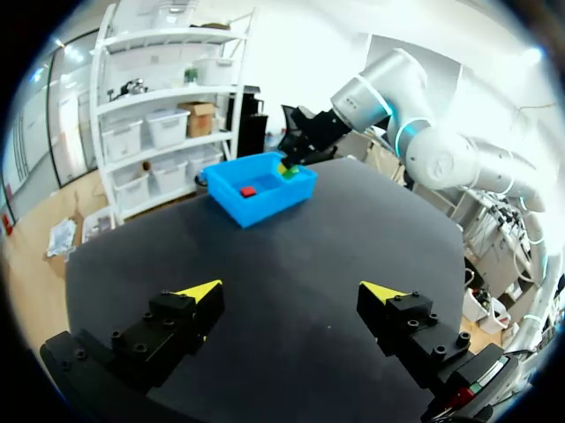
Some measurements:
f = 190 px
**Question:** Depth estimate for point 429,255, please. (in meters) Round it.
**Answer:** 0.4 m

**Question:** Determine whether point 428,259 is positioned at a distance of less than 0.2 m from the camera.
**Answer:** no

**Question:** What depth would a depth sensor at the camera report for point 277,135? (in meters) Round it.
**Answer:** 2.2 m

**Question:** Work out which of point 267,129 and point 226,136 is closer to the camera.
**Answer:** point 226,136

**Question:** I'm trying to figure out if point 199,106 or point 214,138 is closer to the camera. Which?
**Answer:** point 199,106

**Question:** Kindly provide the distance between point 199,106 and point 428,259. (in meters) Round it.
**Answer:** 1.5 m

